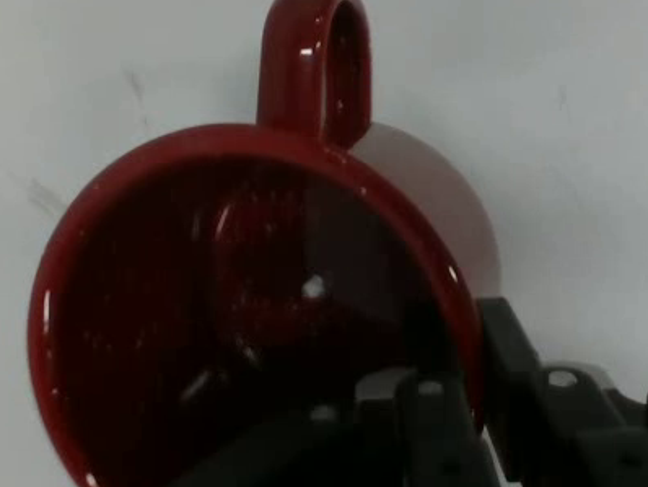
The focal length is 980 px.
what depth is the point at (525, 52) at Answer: 28.2 centimetres
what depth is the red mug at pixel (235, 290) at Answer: 25.3 centimetres
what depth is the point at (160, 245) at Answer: 23.3 centimetres
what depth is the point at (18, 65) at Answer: 33.1 centimetres
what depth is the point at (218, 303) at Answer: 25.2 centimetres
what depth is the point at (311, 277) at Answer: 25.2 centimetres
